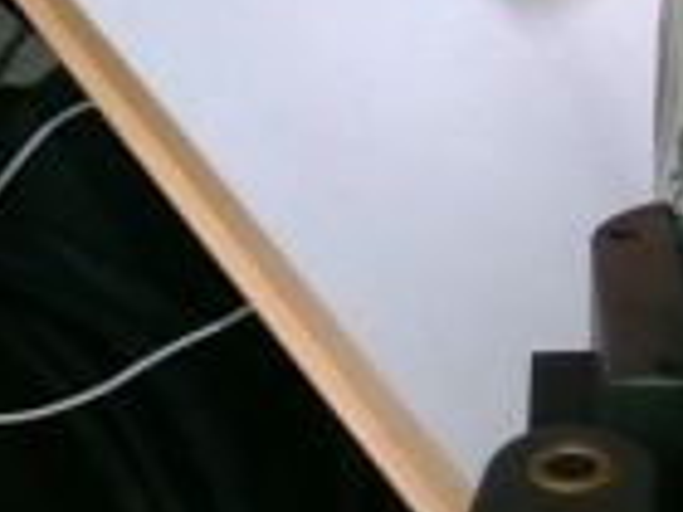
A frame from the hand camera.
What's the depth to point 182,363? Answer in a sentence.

From where the picture was taken, point 182,363 is about 37.2 cm away.

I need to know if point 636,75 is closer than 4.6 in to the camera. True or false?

False

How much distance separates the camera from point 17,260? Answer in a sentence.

In camera coordinates, point 17,260 has a depth of 42.2 cm.

